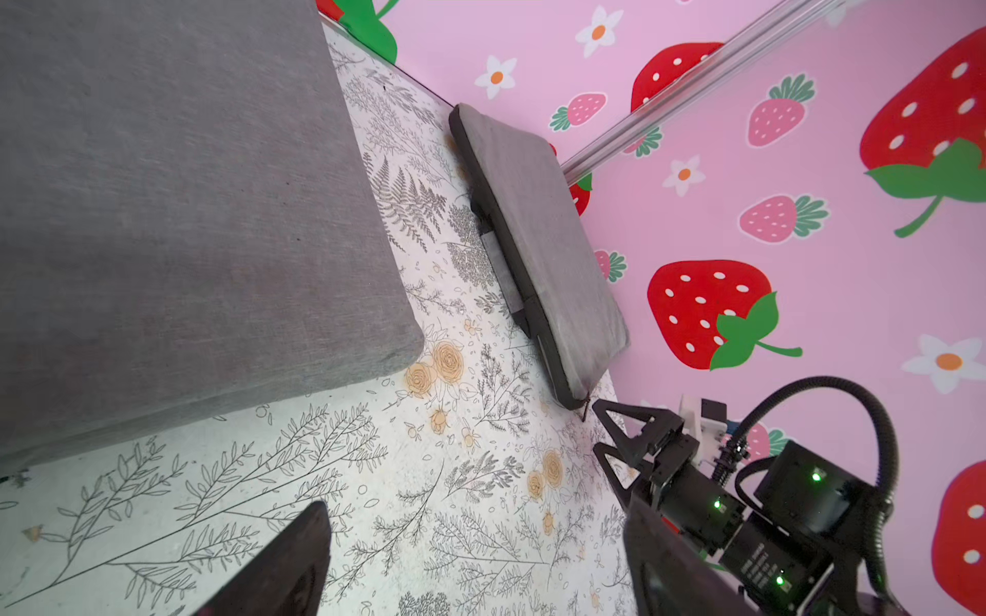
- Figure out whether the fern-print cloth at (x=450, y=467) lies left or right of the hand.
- Left.
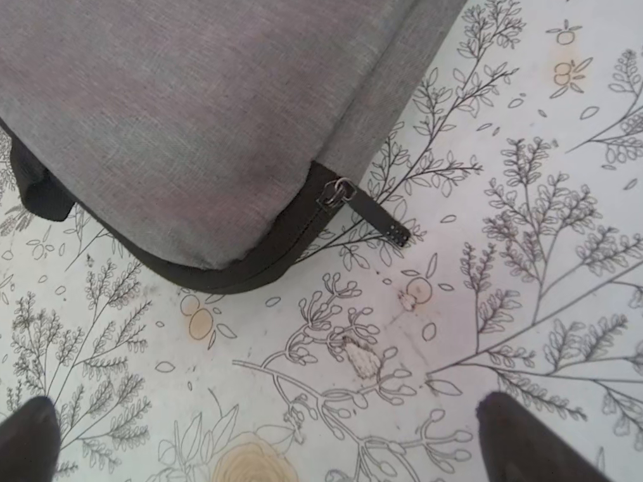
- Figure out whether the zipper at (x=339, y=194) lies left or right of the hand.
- Right.
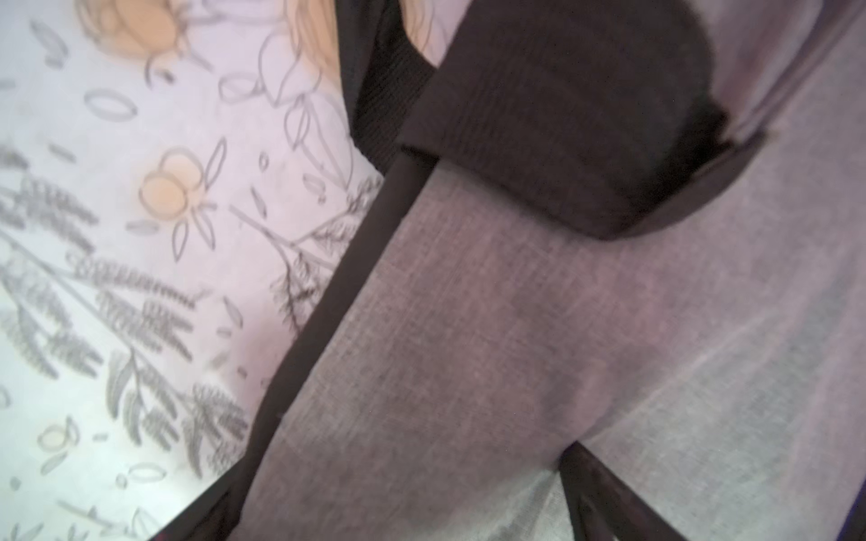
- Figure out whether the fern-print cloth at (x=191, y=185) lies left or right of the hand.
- Left.
